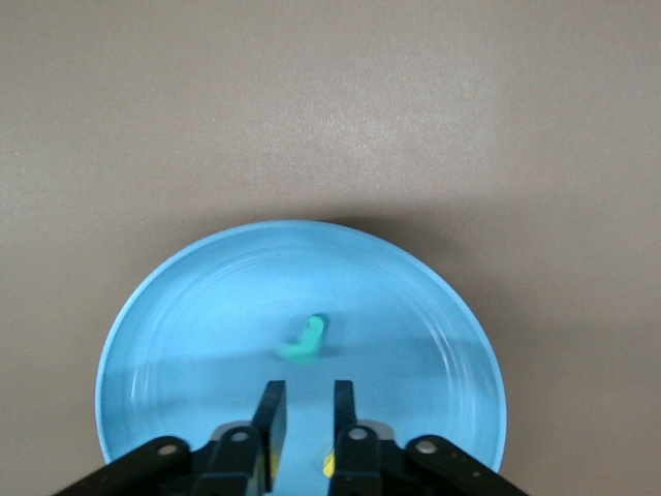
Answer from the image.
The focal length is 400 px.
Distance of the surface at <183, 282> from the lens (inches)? 7.4
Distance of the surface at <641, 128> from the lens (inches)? 7.1
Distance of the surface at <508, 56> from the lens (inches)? 7.1
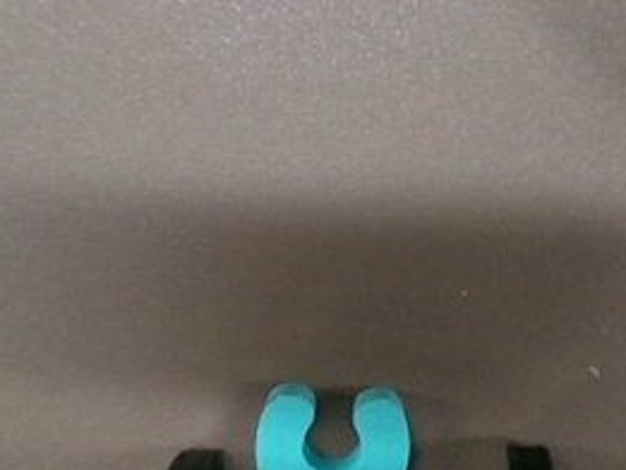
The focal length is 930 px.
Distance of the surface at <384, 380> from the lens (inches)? 6.2
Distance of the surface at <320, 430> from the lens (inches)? 6.3
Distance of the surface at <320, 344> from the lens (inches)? 6.2
